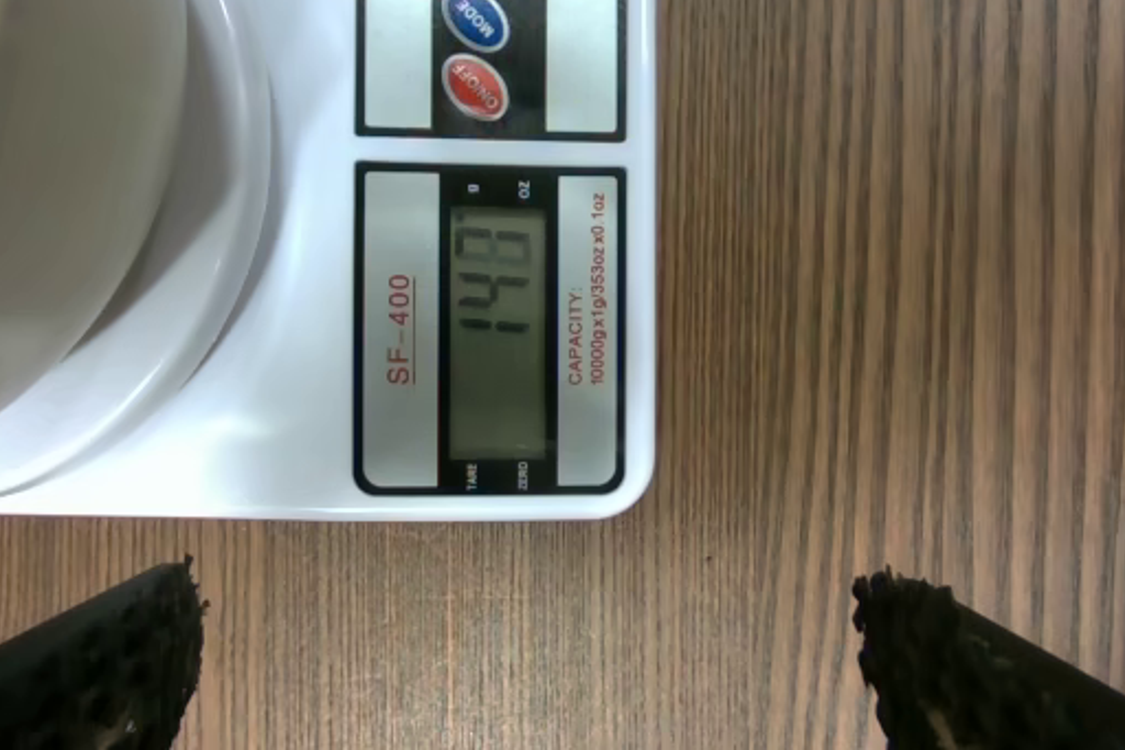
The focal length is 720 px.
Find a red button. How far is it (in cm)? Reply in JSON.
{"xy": [475, 89], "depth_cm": 14.7}
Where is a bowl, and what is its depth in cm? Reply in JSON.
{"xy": [27, 212], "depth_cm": 7.6}
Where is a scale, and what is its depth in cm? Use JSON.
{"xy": [363, 355], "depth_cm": 14.6}
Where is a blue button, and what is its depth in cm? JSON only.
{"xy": [475, 20], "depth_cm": 14.8}
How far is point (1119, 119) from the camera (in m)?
0.163
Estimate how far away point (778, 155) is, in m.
0.165
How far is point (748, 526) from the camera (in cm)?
16.6
